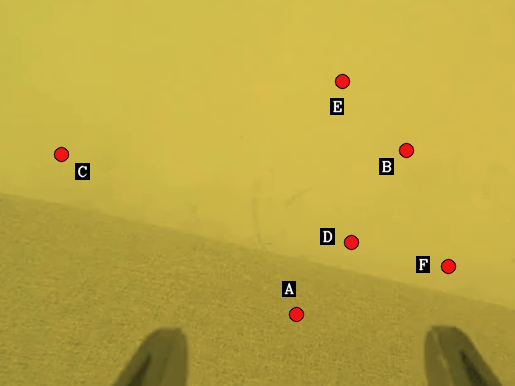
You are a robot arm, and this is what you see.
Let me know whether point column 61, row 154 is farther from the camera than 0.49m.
yes
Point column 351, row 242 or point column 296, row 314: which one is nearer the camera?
Point column 296, row 314, it seems.
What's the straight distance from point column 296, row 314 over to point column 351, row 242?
About 0.254m.
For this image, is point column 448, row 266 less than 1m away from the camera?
yes
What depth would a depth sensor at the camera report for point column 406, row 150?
Depth: 0.571m.
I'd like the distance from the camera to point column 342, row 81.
Point column 342, row 81 sits about 0.556m away.
